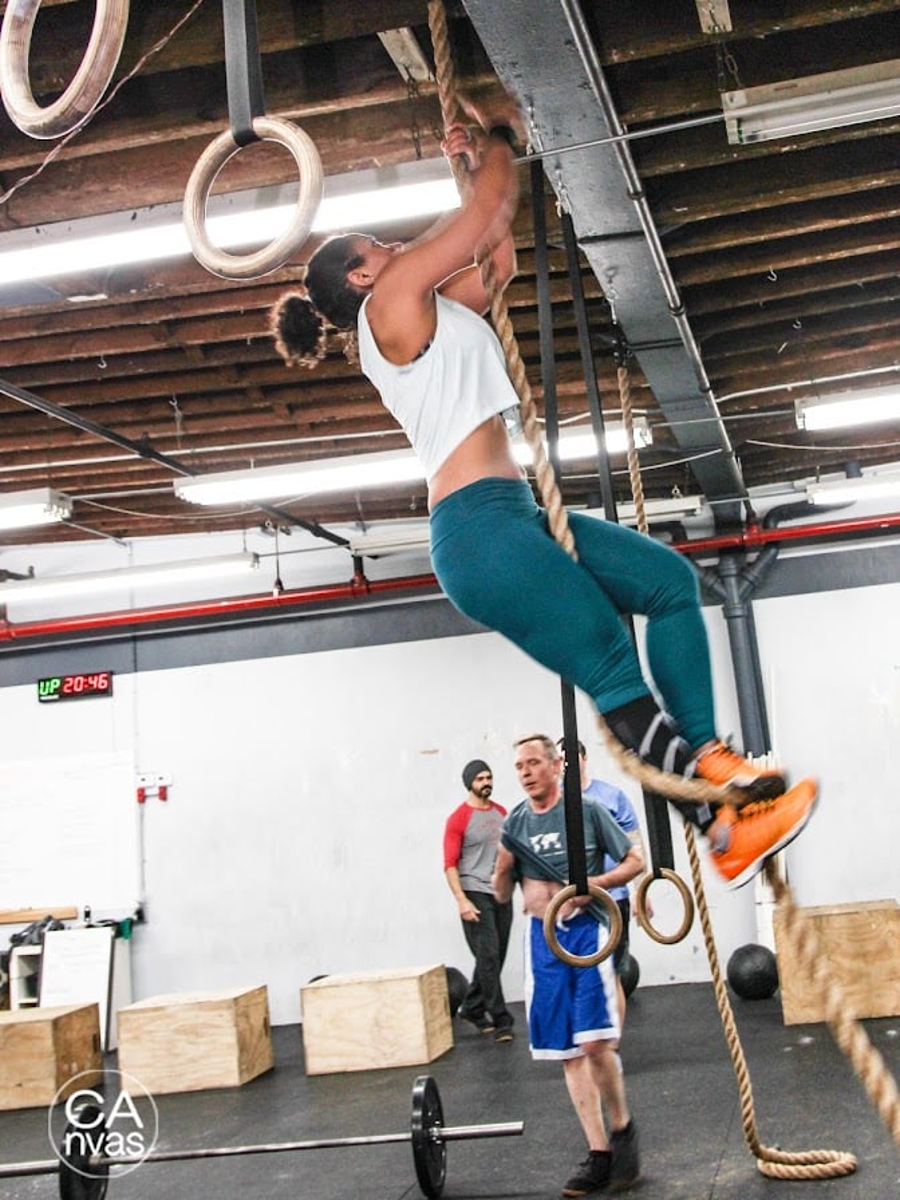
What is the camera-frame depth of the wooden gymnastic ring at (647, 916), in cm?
321.6
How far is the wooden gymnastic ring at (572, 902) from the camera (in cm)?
255.7
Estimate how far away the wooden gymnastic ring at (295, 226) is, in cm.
190.9
